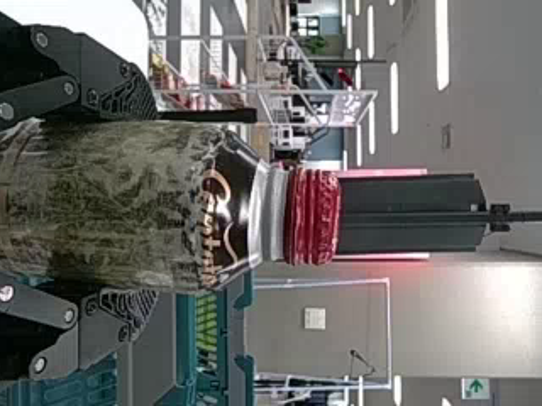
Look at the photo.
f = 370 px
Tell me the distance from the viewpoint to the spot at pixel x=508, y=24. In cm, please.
About 288.2 cm.

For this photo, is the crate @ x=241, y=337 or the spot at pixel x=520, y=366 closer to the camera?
The closer one is the crate @ x=241, y=337.

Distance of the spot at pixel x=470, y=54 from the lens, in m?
Estimated at 3.513 m.

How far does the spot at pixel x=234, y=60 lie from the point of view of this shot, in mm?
The spot at pixel x=234, y=60 sits about 5602 mm away.

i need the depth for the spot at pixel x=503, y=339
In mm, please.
2115 mm or so.

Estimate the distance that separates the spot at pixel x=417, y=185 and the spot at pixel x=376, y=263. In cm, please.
About 83.1 cm apart.

